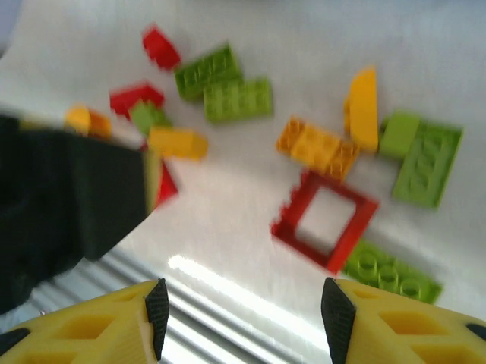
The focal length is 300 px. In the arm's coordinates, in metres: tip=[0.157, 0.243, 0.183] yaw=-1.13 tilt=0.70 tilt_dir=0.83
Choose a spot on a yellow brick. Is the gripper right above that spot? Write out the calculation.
Yellow brick: at (168, 142)
Where the gripper would land: (302, 259)
Offset right in the picture ≈ -0.118 m
Offset up in the picture ≈ 0.106 m
Picture right, in the arm's axes = (cos(yaw), sin(yaw)) = (cos(-1.13), sin(-1.13)) = (0.427, -0.904)
Picture up, in the arm's axes = (-sin(yaw), cos(yaw)) = (0.904, 0.427)
Move = offset right × picture right + offset up × picture up = -0.118 × (0.427, -0.904) + 0.106 × (0.904, 0.427) = (0.045, 0.152) m
Target = tip + move = (0.157, 0.243) + (0.045, 0.152) = (0.202, 0.395) m
Distance to move = √(0.045² + 0.152²) = 0.159 m
Lined up (within 0.02 m)? 0.159 ≥ 0.02, so no
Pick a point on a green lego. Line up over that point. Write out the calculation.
Green lego: at (216, 66)
Where the gripper would land: (302, 259)
Offset right in the picture ≈ -0.073 m
Offset up in the picture ≈ 0.181 m
Picture right, in the arm's axes = (cos(yaw), sin(yaw)) = (cos(-1.13), sin(-1.13)) = (0.427, -0.904)
Picture up, in the arm's axes = (-sin(yaw), cos(yaw)) = (0.904, 0.427)
Move = offset right × picture right + offset up × picture up = -0.073 × (0.427, -0.904) + 0.181 × (0.904, 0.427) = (0.132, 0.143) m
Target = tip + move = (0.157, 0.243) + (0.132, 0.143) = (0.289, 0.386) m
Distance to move = √(0.132² + 0.143²) = 0.195 m
Already lined up (within 0.02 m)? 0.195 ≥ 0.02, so no
